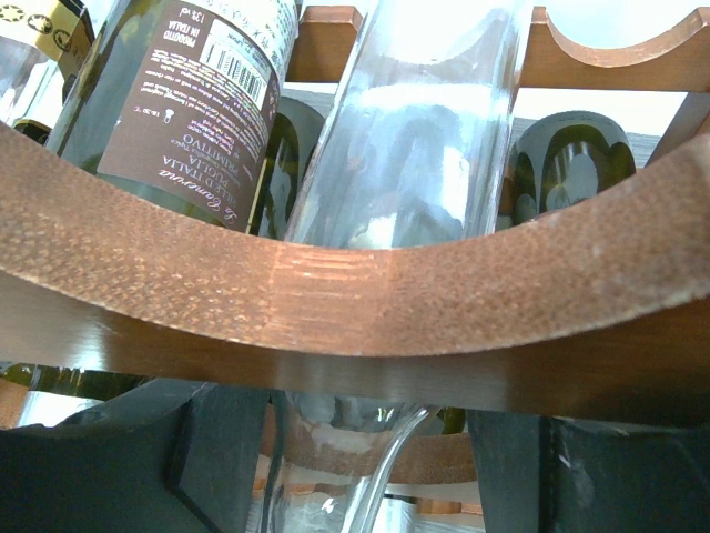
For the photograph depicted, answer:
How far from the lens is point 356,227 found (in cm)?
10.1

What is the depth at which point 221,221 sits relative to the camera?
169mm

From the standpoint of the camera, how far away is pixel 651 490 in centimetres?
4.5

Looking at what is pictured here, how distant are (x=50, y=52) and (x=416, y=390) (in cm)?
23.2

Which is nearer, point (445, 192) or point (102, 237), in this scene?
point (102, 237)

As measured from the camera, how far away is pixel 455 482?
12.9cm

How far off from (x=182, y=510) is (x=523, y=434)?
0.053m

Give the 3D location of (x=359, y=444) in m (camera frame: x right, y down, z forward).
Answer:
(0.001, 0.037, 0.100)

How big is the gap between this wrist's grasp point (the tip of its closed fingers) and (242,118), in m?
0.091

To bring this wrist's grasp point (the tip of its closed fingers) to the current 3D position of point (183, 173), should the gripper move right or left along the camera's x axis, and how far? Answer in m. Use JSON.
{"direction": "left", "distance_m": 0.059}

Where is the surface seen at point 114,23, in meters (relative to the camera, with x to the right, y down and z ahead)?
(-0.092, -0.093, 0.187)

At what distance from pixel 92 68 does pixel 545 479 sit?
0.196m

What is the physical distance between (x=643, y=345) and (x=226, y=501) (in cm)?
7.9

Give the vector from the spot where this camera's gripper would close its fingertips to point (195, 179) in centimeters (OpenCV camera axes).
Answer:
(-5.5, -4.9, 1.2)

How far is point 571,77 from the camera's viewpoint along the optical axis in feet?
0.788

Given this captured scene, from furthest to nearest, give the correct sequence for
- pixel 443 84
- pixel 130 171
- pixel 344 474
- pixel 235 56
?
pixel 235 56 > pixel 130 171 > pixel 443 84 > pixel 344 474

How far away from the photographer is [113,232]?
0.173 feet

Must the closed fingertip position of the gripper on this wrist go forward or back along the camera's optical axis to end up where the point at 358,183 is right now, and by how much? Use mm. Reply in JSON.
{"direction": "back", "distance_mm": 43}

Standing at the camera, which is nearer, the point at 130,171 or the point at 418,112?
the point at 418,112

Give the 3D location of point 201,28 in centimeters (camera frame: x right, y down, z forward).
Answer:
(-5.6, -8.7, 17.7)

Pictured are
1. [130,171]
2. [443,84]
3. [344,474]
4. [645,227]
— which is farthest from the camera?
[130,171]

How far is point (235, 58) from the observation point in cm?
18.1

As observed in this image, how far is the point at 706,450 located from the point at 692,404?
19 mm

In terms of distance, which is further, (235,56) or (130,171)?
(235,56)

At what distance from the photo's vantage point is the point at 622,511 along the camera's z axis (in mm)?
51

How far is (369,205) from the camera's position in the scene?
10.3cm
